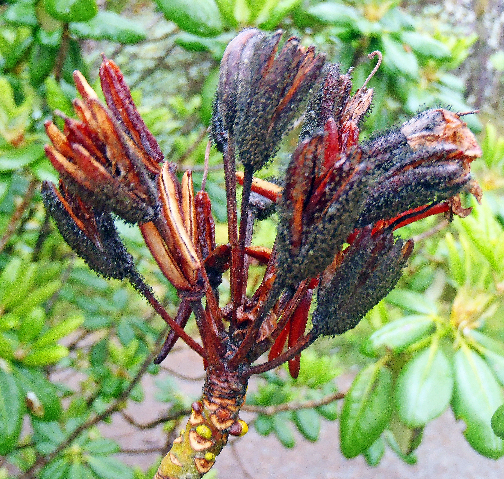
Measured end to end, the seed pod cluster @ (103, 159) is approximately 2.1 cm.
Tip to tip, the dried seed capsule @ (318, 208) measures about 1.9 cm.
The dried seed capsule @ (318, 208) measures 1.0 cm across.
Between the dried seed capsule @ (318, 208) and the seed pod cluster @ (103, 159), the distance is 2.9 cm.
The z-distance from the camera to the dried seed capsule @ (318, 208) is 8.7 cm.
